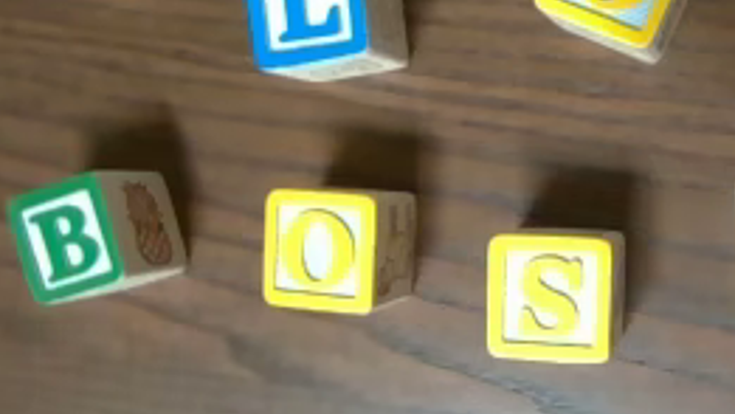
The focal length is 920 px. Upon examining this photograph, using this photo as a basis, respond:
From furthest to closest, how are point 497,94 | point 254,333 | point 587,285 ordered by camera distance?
point 254,333 > point 497,94 > point 587,285

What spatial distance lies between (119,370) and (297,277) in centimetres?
8.7

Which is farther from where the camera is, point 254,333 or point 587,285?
point 254,333

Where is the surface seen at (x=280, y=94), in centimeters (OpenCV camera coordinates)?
(-2.3, -3.1, 27.3)

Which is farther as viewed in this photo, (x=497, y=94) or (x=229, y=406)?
(x=229, y=406)

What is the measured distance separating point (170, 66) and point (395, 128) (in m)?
0.07

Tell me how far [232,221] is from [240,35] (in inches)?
2.09

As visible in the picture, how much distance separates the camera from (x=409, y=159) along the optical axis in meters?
0.26

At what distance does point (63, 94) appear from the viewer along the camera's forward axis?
300 millimetres

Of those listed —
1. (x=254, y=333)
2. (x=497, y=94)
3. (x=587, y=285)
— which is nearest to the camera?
(x=587, y=285)

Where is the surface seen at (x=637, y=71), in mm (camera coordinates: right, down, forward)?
(70, -36, 234)

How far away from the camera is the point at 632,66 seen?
0.23m

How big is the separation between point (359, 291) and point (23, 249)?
98 mm

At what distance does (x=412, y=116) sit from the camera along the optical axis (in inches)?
10.15

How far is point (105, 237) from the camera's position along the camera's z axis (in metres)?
0.26

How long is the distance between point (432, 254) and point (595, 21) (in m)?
0.08

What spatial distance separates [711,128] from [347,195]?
0.309 feet

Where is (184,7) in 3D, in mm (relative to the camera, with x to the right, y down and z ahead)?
(-50, -57, 283)

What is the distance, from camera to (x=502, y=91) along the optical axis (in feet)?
0.81

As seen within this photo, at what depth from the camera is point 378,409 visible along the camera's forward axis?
0.26 meters

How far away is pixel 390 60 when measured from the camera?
247mm

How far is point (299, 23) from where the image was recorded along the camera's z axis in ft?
0.78
